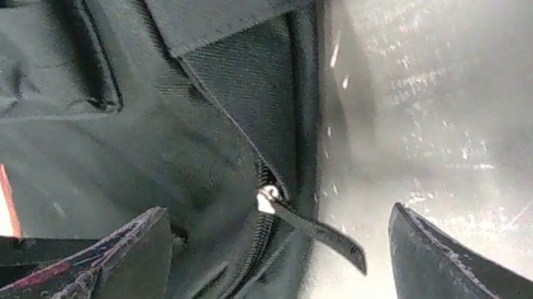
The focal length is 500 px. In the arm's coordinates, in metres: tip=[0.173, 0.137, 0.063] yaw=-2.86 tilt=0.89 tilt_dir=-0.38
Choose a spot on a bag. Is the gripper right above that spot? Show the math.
Bag: pixel (118, 60)
Going straight down, the gripper lands at: (383, 163)
Offset right in the image ≈ -0.099 m
Offset up in the image ≈ 0.031 m
Image right, in the arm's axes = (cos(yaw), sin(yaw)) = (cos(-2.86), sin(-2.86)) = (-0.961, -0.278)
Image up, in the arm's axes = (-sin(yaw), cos(yaw)) = (0.278, -0.961)
Move = offset right * image right + offset up * image up = -0.099 * (-0.961, -0.278) + 0.031 * (0.278, -0.961) = (0.104, -0.002) m
Target = tip + move = (0.173, 0.137) + (0.104, -0.002) = (0.277, 0.135) m
Distance to move = sqrt(0.104^2 + (-0.002)^2) = 0.104 m
Lined up (within 0.02 m)? 0.104 >= 0.02, so no
